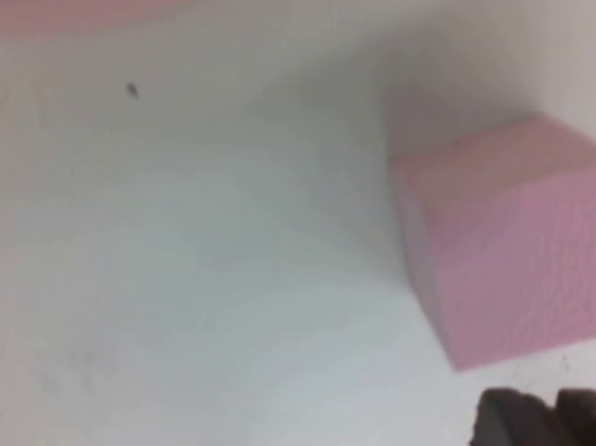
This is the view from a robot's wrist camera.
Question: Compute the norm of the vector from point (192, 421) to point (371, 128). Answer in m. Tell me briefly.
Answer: Point (192, 421) and point (371, 128) sit about 0.110 metres from each other.

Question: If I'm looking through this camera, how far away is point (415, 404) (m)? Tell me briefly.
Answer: The estimated depth of point (415, 404) from the camera is 0.253 metres.

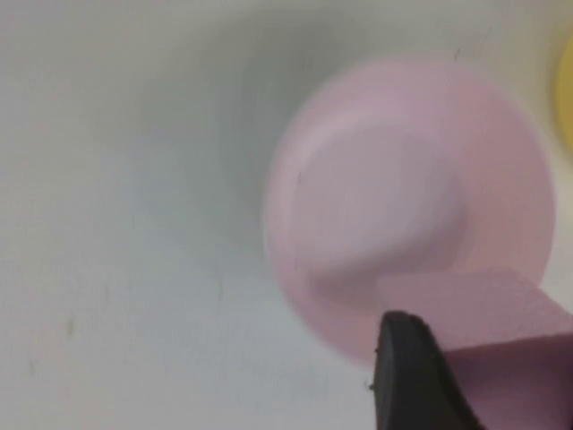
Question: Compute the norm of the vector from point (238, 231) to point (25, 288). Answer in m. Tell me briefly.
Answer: Point (238, 231) and point (25, 288) sit about 0.115 metres from each other.

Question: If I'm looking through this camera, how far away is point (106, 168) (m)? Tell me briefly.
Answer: The estimated depth of point (106, 168) from the camera is 0.293 metres.

